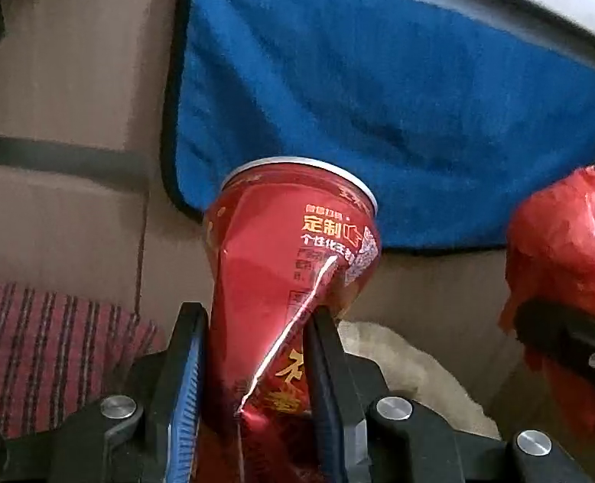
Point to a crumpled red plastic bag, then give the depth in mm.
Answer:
(589,259), 136 mm

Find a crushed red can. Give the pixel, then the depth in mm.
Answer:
(283, 328), 104 mm

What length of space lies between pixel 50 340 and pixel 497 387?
1.532 feet

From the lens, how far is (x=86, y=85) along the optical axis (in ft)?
0.814

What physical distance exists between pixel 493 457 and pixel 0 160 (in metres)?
0.314

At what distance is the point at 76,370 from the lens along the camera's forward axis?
270 millimetres

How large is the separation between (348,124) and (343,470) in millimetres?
236

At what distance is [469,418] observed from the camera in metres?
0.310

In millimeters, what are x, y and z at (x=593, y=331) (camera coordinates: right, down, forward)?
(97, 31, 129)

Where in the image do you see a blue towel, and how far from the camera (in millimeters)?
[375,106], 277 millimeters

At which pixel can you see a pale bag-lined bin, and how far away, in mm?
(413,366), 353 mm

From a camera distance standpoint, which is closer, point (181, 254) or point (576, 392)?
point (576, 392)

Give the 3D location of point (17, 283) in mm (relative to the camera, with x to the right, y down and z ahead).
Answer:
(-209, 37, 309)

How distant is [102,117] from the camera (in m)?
0.261

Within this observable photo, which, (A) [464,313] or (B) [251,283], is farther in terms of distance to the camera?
(A) [464,313]

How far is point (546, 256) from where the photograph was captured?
0.473 ft

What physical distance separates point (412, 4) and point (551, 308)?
196 mm

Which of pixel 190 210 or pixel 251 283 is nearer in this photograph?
pixel 251 283

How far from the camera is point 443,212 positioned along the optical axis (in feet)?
1.076

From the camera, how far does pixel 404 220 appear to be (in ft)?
1.063

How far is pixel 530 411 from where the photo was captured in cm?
45.8
